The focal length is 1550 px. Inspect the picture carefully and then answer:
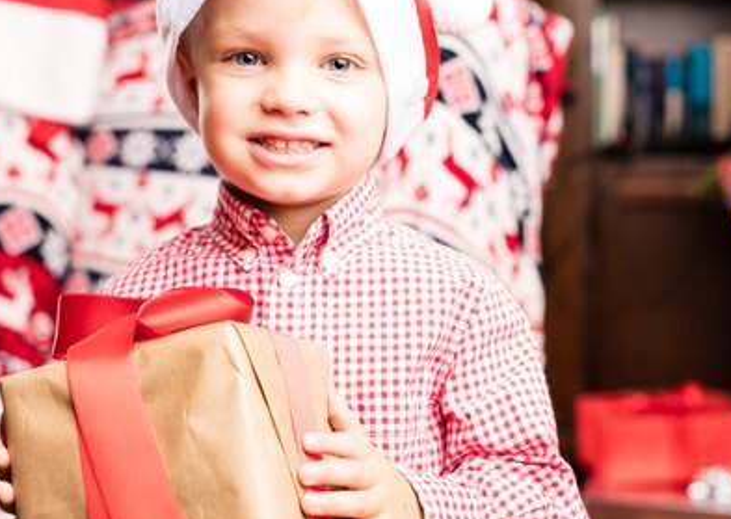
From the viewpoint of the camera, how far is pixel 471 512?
40.8 inches

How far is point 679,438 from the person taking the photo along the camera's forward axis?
2.93 meters

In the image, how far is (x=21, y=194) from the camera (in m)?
2.07

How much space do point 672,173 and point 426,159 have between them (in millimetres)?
2114

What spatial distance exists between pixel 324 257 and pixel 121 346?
21cm

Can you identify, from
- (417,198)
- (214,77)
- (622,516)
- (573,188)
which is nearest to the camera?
(214,77)

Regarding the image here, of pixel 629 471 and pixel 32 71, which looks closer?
pixel 32 71

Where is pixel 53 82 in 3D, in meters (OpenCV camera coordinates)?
(-0.42, -0.24, 2.09)

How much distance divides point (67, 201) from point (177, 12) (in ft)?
3.40

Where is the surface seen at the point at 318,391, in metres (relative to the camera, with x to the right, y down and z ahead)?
(-0.03, 0.08, 0.97)

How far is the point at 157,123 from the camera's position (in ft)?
6.69

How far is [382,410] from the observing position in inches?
42.7

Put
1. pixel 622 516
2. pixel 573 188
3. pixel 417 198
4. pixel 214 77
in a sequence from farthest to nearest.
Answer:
1. pixel 573 188
2. pixel 622 516
3. pixel 417 198
4. pixel 214 77

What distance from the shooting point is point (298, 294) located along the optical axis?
3.61ft

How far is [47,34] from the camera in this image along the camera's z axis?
7.00ft

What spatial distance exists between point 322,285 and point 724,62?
9.63ft

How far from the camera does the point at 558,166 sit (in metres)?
3.71

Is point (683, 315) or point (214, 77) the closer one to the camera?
point (214, 77)

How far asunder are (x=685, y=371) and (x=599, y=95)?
29.1 inches

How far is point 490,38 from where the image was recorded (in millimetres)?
1908

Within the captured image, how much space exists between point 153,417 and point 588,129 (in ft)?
9.54

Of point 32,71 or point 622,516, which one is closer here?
point 32,71

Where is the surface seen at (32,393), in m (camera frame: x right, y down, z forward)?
(-0.20, 0.08, 0.96)
